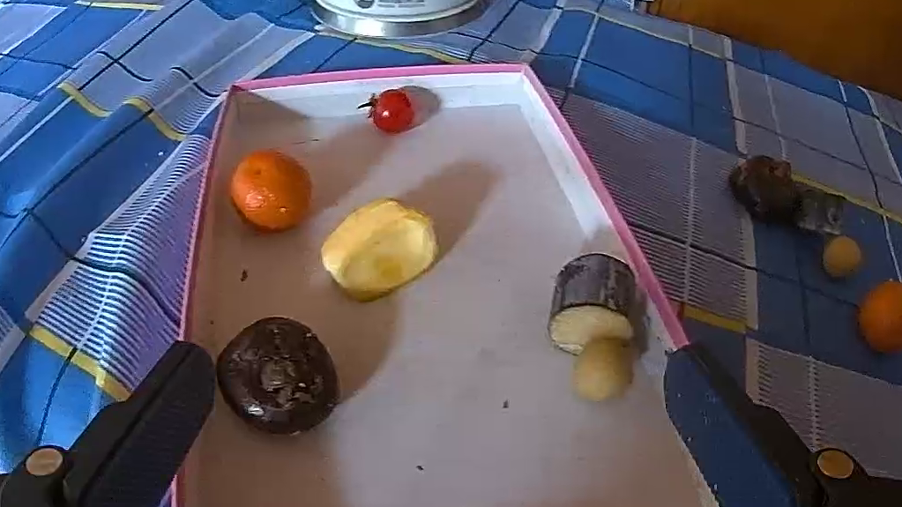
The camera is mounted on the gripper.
Asked to hand over the left-hand one of the two as seen in the picture, which would you give, the small pale fruit at (602, 370) or the peeled yellow fruit at (379, 249)?
a) the small pale fruit b) the peeled yellow fruit
Answer:
b) the peeled yellow fruit
Which side of the dark passion fruit at (278, 375), right or left from the camera's view, is nearer to the small pale fruit at (602, 370) for a hand to reach in?
a) left b) right
Answer:
b) right
Is a small rightward camera yaw a good way to centre the dark passion fruit at (278, 375)?
a) yes b) no
Answer:
b) no
If a point cloud filter discards everything beyond a cutoff distance, which of the cherry tomato at (392, 110) or the dark passion fruit at (278, 375) could survive while the other is cut?
a) the cherry tomato b) the dark passion fruit
Answer:
b) the dark passion fruit
If the photo is cropped starting at the upper edge, would the cherry tomato at (392, 110) be removed before the small pale fruit at (602, 370)?
a) yes b) no
Answer:
a) yes
